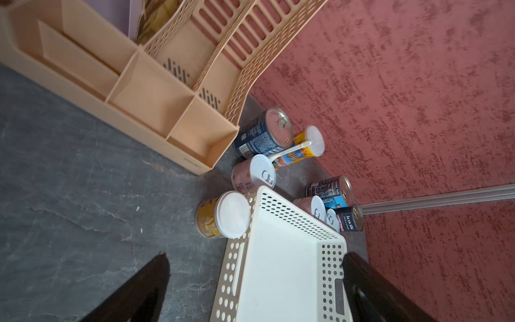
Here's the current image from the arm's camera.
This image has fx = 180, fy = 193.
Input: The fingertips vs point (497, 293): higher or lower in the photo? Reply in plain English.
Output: The fingertips are higher in the photo.
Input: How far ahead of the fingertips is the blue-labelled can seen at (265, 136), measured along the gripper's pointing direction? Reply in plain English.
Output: Along where the gripper points, the separation between its tips and the blue-labelled can seen at (265, 136) is 27.2 cm.
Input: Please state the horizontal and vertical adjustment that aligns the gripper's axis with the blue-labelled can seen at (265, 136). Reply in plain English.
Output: Aligning the claw with the blue-labelled can seen at (265, 136) in gripper coordinates takes 2.0 cm to the right and 3.5 cm down.
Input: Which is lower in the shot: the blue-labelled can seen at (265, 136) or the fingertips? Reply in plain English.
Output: In the shot, the fingertips appear lower than the blue-labelled can seen at (265, 136).
